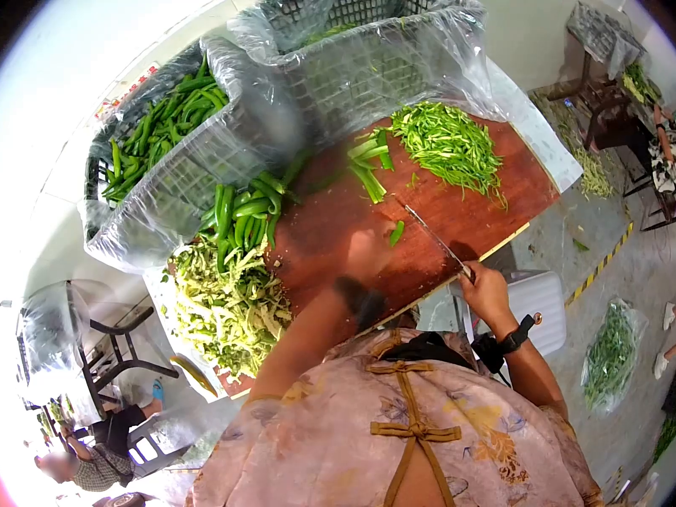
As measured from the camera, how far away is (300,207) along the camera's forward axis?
0.558m

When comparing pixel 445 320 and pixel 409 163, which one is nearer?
pixel 409 163

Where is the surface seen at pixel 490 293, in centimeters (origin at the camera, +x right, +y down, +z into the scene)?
(24.1, 6.0, 35.8)

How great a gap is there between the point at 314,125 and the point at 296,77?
155mm

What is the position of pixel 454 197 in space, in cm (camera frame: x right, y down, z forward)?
(25.6, -12.6, 52.5)

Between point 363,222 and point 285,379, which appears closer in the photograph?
point 285,379

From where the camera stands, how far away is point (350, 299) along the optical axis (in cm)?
40.1

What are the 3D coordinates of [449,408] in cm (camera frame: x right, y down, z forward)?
(10.9, 15.0, 20.3)

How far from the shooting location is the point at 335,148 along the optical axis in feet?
1.852

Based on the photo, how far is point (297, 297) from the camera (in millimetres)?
548

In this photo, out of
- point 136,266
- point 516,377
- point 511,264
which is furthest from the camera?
point 511,264

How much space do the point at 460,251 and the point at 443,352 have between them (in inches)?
9.21

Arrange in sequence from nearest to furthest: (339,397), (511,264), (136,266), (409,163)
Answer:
(339,397) → (136,266) → (409,163) → (511,264)

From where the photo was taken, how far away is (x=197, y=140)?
1.119ft

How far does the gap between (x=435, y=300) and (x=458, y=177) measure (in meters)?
0.846

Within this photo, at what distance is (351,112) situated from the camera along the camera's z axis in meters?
0.528

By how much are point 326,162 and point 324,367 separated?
0.442 meters

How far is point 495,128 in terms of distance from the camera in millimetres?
524

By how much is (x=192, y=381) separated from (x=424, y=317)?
1001 mm

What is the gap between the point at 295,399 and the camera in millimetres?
228

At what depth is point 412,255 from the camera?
52.2 cm

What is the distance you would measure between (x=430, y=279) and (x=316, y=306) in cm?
25.7
